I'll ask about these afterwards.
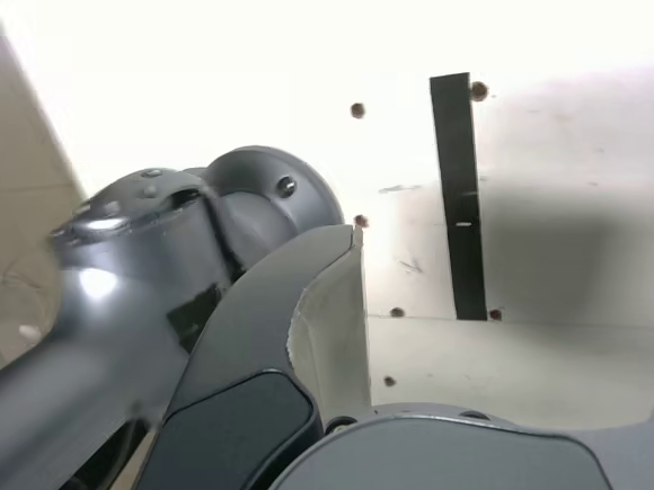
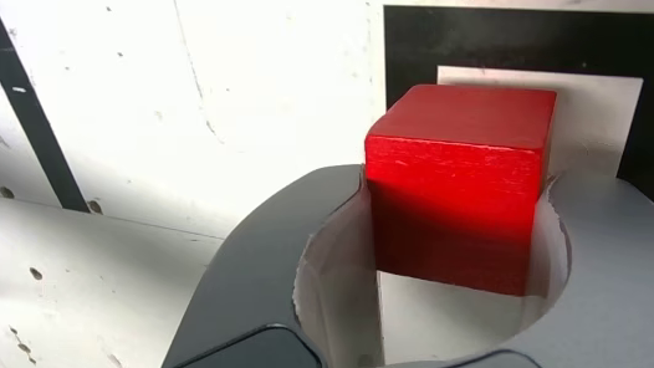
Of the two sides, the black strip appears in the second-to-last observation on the right.
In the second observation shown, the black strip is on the left.
